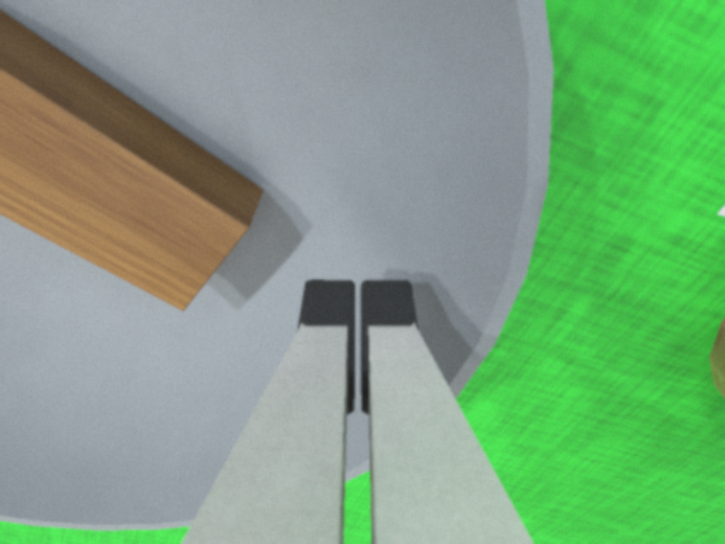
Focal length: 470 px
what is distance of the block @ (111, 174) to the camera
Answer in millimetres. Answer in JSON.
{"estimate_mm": 96}
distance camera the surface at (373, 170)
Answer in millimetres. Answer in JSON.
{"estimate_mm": 102}
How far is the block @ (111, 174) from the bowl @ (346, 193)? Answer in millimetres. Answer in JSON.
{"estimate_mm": 50}
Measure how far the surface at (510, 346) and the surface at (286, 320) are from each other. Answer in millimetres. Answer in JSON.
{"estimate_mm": 78}
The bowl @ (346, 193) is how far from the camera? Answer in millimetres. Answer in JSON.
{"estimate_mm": 110}
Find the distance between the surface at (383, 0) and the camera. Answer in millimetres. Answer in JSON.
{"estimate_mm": 77}
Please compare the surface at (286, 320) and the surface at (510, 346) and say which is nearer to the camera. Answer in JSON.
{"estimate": "surface at (286, 320)"}
